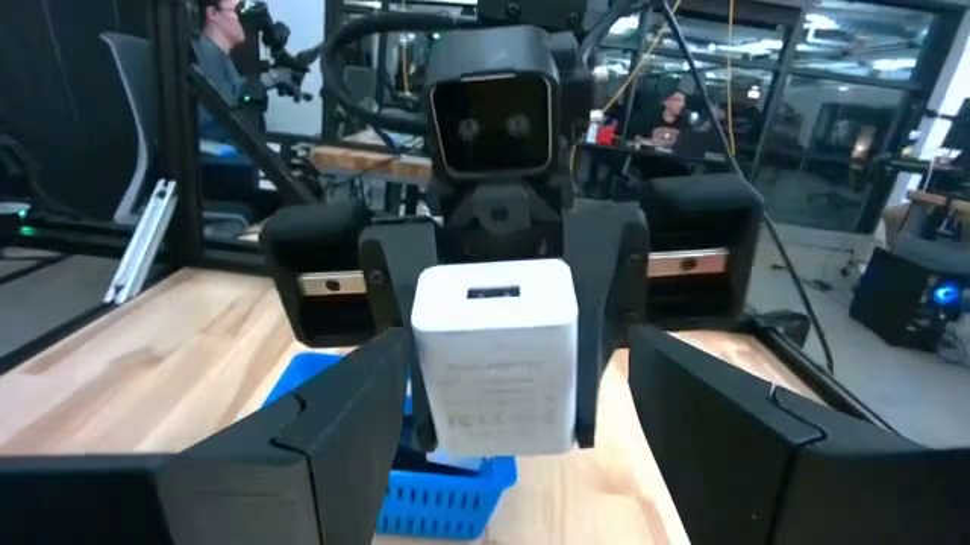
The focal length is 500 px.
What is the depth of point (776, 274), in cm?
355.1
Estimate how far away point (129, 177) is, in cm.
60.5
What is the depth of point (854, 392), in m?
0.491
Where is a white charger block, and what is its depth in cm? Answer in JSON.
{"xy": [496, 309], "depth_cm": 10.8}
